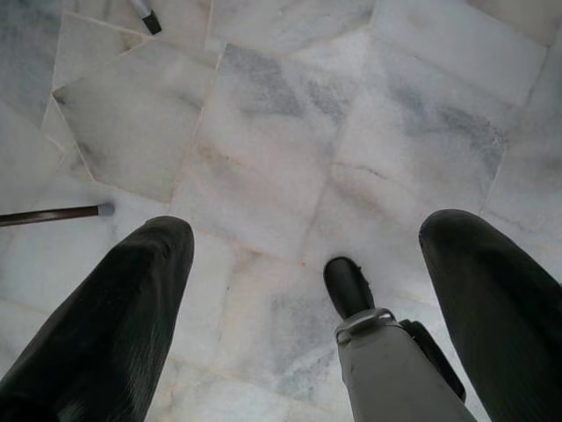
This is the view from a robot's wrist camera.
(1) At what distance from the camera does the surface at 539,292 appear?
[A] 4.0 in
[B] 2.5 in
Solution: [B]
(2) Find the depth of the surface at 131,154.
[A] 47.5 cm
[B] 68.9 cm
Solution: [B]
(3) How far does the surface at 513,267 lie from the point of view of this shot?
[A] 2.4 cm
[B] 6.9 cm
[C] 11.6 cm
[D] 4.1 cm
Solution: [B]
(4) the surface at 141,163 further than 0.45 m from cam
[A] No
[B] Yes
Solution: [B]
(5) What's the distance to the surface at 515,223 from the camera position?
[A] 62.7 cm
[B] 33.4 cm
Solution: [A]
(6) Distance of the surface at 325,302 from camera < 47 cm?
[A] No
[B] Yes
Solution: [A]
